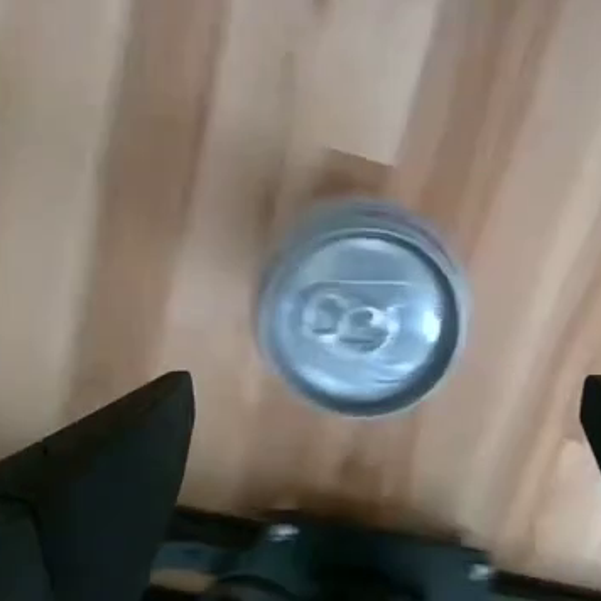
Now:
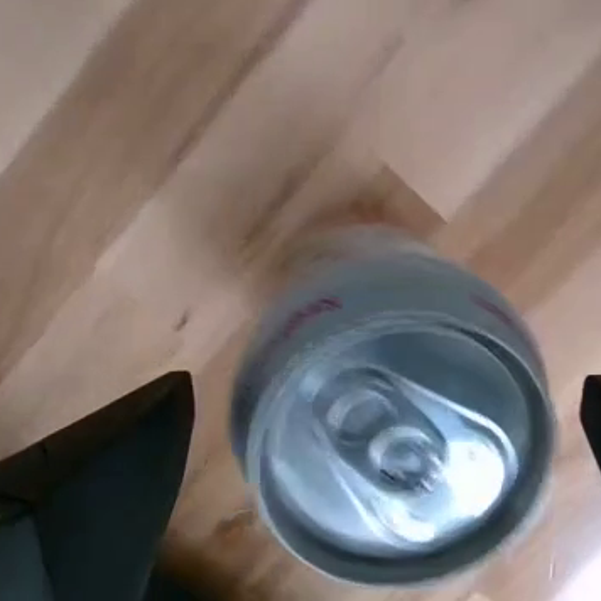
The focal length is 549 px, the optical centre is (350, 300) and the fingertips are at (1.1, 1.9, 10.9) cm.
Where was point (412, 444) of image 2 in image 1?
[365, 313]
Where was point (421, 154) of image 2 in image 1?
[351, 128]
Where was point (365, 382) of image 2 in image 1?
[318, 291]
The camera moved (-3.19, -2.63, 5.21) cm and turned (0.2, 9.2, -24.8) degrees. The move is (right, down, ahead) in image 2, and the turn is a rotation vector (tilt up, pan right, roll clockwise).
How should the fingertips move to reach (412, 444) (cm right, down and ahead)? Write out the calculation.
Match in image 1: (365, 313)
Lens distortion: small
Without the rotation = (365, 313) rotated by (-0.2, -9.2, 24.8) degrees = (272, 301)
Parallax in y = 301 - 444 = -143 px
Pixels from centre = 301 - 300 = 1 px
Depth = (focal length * move down - pixels from centre * move ahead) / parallax = (549 * (-2.63) - 1 * 5.21) / (-143) = (-1443.87 - 5.21) / (-143) = -1449.08 / (-143) = 10.1 cm
Right of the camera = (x - centre x) * depth / focal length = (412 - 350) * 10.1 / 549 = 1.1 cm
Down from the camera = (y - centre y) * depth / focal length = (444 - 300) * 10.1 / 549 = 2.6 cm
Offset = (right, down, depth) - fingertips = (1.1, 2.6, 10.1) - (1.1, 1.9, 10.9) = (0.0, 0.7, -0.8) cm
Between the fingers? yes
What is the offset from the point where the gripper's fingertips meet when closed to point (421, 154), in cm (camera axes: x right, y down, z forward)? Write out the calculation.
Match in image 1: (351, 128)
Lens distortion: small
Without the rotation = (351, 128) rotated by (-0.2, -9.2, 24.8) degrees = (337, 127)
Parallax in x = 337 - 421 = -84 px
Pixels from centre = 337 - 350 = -13 px
Depth = (focal length * move right - pixels from centre * move ahead) / parallax = (549 * (-3.19) - (-13) * 5.21) / (-84) = (-1751.31 - (-67.73)) / (-84) = -1683.58 / (-84) = 20.0 cm
Right of the camera = (x - centre x) * depth / focal length = (421 - 350) * 20.0 / 549 = 2.6 cm
Down from the camera = (y - centre y) * depth / focal length = (154 - 300) * 20.0 / 549 = -5.3 cm
Offset = (right, down, depth) - fingertips = (2.6, -5.3, 20.0) - (1.1, 1.9, 10.9) = (1.5, -7.2, 9.1) cm
Between the fingers? no
